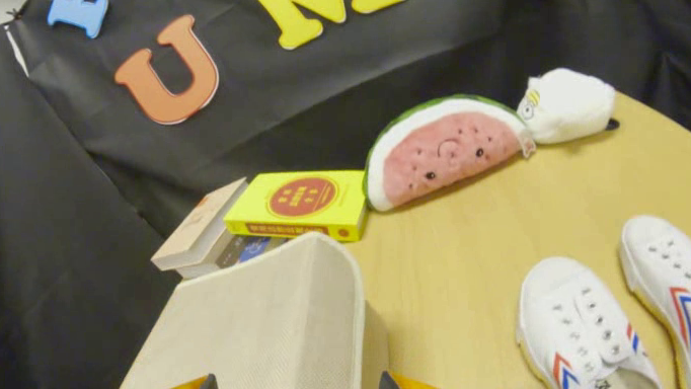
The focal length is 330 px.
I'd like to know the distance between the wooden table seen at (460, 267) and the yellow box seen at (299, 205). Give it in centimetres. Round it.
They're about 31 cm apart.

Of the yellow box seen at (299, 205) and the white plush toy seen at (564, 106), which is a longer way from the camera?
The farther one is the yellow box.

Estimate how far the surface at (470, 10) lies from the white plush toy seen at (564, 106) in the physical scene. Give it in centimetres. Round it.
That's roughly 39 cm.

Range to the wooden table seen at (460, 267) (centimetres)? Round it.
The camera is 38 cm from the wooden table seen at (460, 267).

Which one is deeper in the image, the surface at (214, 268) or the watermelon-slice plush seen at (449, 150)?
The surface at (214, 268).

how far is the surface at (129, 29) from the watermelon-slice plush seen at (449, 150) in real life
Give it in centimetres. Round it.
I get 98 cm.

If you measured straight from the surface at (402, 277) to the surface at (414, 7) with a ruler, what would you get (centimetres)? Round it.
About 69 cm apart.

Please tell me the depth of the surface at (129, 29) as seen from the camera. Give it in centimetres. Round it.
I'd say 71 cm.

